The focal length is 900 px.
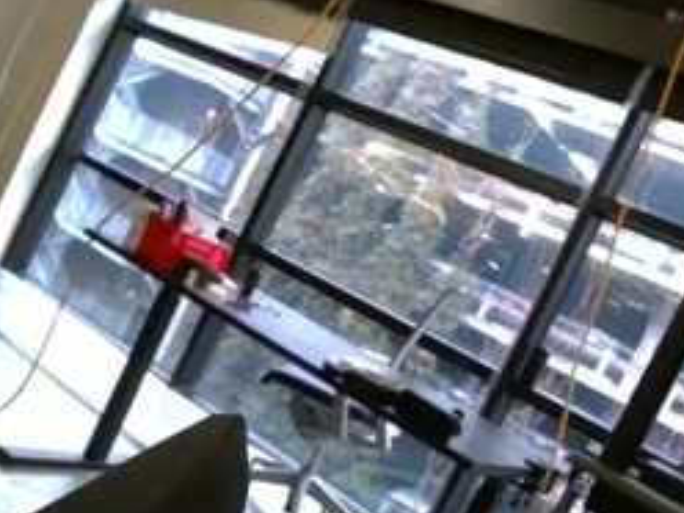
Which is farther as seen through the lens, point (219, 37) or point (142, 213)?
point (219, 37)

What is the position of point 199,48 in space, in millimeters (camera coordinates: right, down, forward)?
(-729, -1077, 4757)

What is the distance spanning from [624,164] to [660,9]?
2.035ft

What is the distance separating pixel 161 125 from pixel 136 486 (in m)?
4.85

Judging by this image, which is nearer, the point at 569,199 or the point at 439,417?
the point at 439,417

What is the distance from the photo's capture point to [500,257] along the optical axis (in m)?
3.72

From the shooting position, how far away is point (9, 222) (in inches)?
197.16

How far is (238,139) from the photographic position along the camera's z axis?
4541mm

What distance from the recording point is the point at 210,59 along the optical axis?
4.71 meters

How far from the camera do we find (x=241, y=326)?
240.5 centimetres

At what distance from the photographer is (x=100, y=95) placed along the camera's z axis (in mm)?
5053

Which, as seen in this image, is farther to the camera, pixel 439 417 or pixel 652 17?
pixel 652 17

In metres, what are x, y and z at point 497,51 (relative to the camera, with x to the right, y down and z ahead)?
(0.678, -0.884, 3.867)

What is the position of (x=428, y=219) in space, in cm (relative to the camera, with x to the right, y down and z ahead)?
(38.7, -16.0, 393.0)

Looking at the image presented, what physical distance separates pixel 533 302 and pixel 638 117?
0.84 metres

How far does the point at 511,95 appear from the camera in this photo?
3.85 meters

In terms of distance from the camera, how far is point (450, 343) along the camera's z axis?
3.73 metres

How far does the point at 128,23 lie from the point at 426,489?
122.57 inches

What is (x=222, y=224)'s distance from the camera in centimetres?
447.5

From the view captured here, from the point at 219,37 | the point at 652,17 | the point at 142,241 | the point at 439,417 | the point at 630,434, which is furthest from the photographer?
the point at 219,37

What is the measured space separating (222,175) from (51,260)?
113.4cm

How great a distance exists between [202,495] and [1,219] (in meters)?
5.25

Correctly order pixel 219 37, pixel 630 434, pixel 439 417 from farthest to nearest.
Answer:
pixel 219 37 → pixel 439 417 → pixel 630 434
